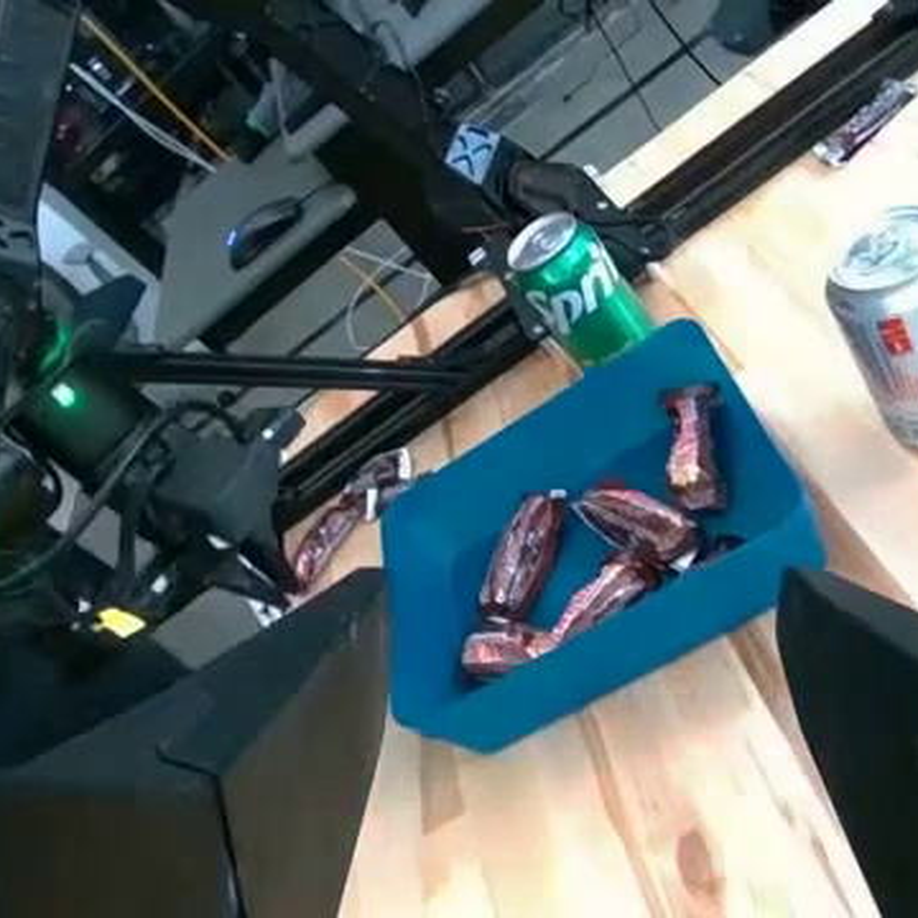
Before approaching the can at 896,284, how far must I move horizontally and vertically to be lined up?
right: 15.7 cm, up: 0.0 cm
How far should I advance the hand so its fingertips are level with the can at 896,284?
27.6 cm
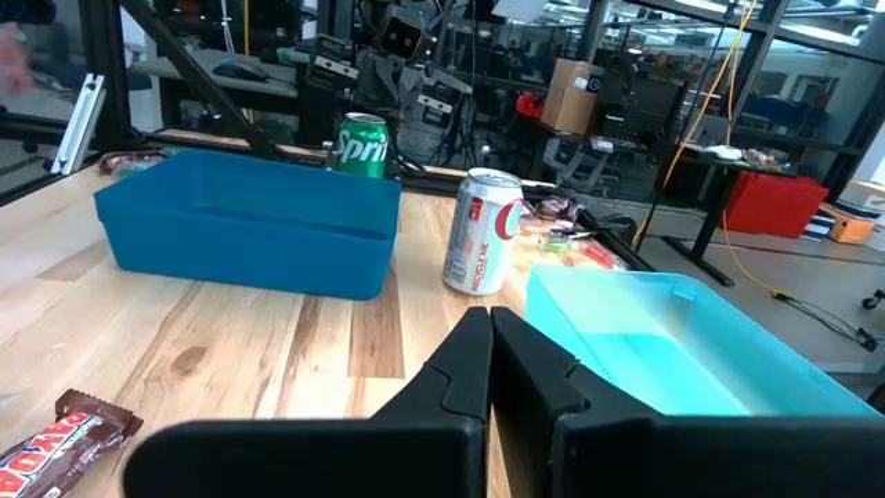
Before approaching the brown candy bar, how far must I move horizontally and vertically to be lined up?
left: 20.1 cm, down: 11.2 cm
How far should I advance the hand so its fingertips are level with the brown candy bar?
6.4 cm
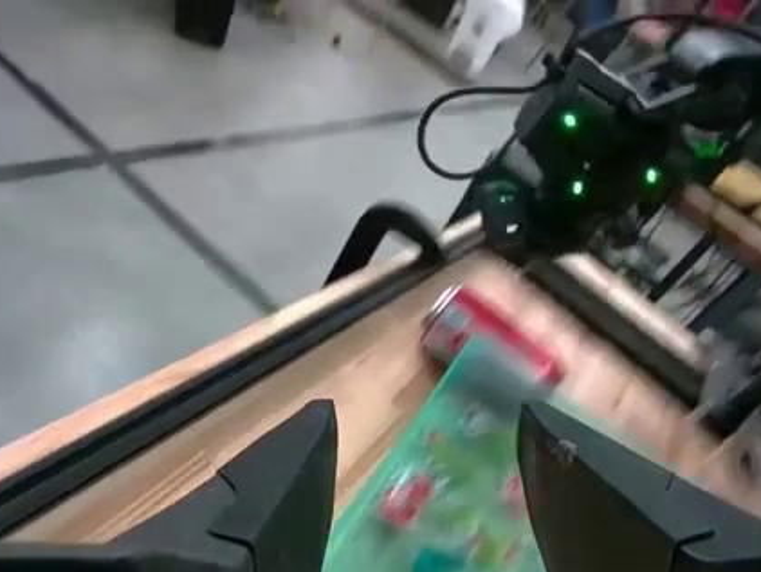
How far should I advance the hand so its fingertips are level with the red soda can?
36.5 cm
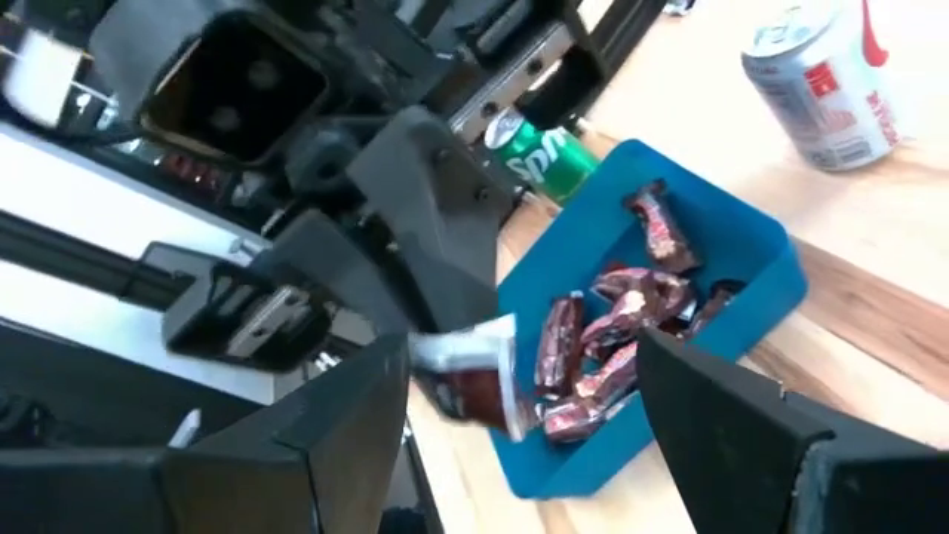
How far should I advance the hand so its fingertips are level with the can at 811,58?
18.9 cm
